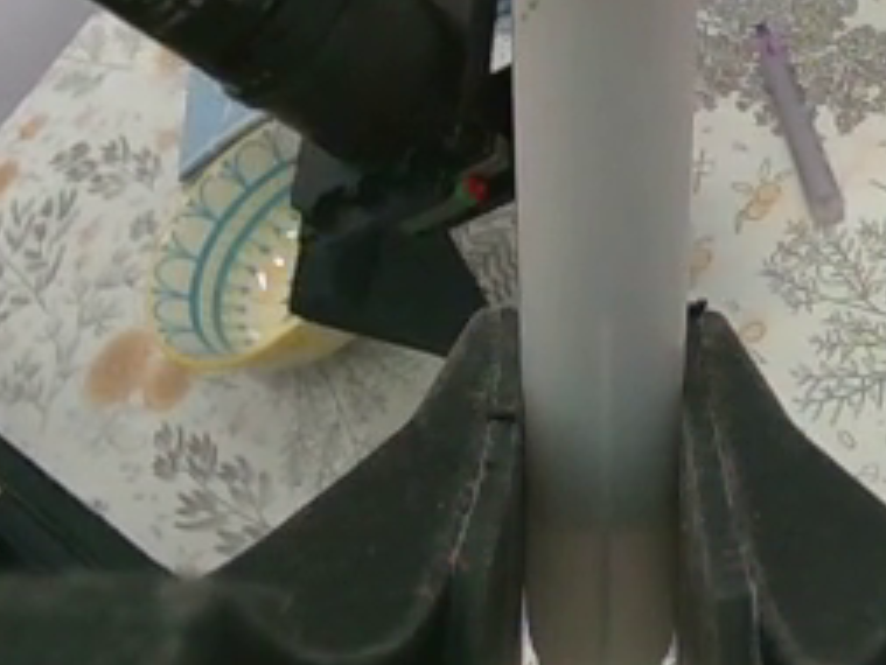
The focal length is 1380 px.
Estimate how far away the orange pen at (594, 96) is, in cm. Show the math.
True size ≈ 1.3 cm
Opposite edges: (516, 96), (691, 96)
Apparent size = 691 - 516 = 175 px
Distance from the camera = focal length * true size / apparent size = 1380 * 1.3 / 175 = 10.3 cm
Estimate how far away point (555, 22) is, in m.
0.099
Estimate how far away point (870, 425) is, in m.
0.434
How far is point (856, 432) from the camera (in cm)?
43.5
